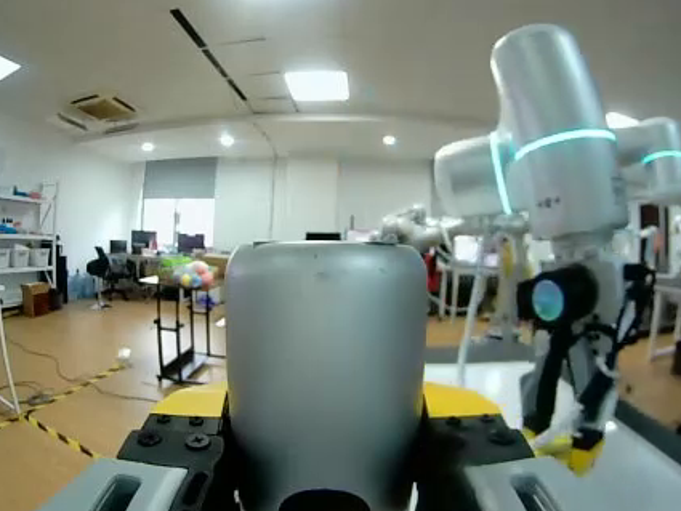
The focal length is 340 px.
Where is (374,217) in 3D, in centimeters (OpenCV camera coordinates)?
(49.3, -55.9, 493.0)

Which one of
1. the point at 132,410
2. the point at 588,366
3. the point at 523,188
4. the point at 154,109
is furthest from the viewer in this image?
the point at 154,109

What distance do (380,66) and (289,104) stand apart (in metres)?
1.358

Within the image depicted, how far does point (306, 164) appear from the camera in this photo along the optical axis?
16.278 ft

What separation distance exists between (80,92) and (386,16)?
3.226 meters

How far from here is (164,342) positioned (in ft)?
9.412

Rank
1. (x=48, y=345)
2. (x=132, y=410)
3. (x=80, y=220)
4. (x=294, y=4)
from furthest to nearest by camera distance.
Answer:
(x=80, y=220) → (x=48, y=345) → (x=294, y=4) → (x=132, y=410)

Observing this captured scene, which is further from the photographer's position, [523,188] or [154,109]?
[154,109]

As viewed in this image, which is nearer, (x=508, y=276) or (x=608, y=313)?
(x=608, y=313)

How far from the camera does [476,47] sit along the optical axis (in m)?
2.242

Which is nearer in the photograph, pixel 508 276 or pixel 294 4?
pixel 294 4

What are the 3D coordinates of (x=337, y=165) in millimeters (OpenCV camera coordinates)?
(-44, -1339, 4956)

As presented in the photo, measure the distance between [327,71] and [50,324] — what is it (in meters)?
4.020

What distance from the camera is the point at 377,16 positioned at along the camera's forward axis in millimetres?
1987

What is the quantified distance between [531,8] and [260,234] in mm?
4460

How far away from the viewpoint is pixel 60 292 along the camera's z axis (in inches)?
134.02

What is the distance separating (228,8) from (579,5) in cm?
245.1

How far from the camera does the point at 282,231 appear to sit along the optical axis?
498.3 cm

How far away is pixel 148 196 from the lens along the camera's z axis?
5.056 m

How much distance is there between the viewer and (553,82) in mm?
207

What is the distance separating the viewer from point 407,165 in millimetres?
4915

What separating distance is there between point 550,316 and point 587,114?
0.162 m

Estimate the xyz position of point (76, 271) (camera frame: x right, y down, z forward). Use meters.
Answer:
(-4.070, 0.304, 4.084)
